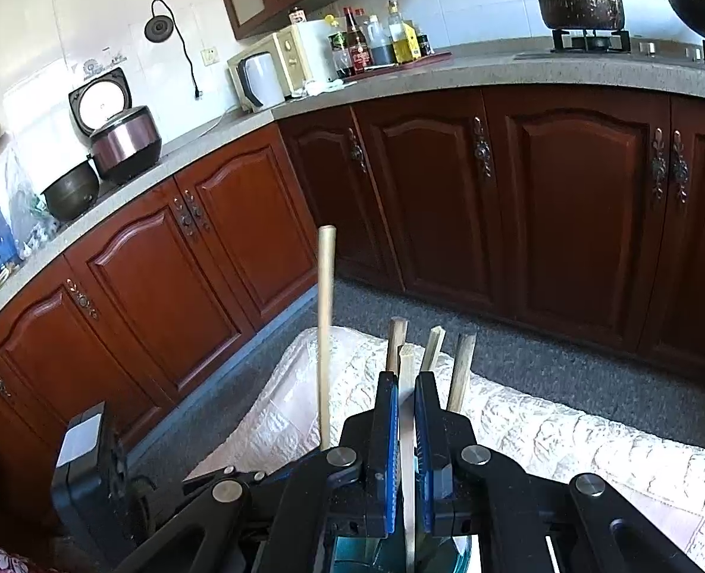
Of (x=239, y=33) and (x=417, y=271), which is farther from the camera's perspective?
(x=239, y=33)

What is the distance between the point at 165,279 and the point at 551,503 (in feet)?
3.97

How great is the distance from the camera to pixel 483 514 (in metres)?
0.06

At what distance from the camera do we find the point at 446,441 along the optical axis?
0.272ft

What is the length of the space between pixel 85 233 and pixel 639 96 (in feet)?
4.49

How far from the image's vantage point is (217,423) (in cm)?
116.8

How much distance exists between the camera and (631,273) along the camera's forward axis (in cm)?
65.3

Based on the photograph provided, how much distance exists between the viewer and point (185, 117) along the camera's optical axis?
4.729 ft

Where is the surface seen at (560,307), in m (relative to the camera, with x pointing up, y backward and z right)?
(-0.056, -0.864, 0.551)

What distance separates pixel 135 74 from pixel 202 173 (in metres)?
0.76

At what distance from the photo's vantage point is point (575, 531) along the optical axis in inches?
2.03

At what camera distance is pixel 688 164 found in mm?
433

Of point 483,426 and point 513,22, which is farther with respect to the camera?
point 513,22

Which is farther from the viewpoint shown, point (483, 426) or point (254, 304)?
point (254, 304)

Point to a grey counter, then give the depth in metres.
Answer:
(513, 67), 0.572 metres

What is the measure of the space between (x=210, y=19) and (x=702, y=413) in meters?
2.42

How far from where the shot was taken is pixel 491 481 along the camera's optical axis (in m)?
0.07

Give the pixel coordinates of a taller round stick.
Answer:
[324,333]

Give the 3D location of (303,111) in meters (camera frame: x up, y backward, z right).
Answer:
(0.556, -1.073, -0.170)
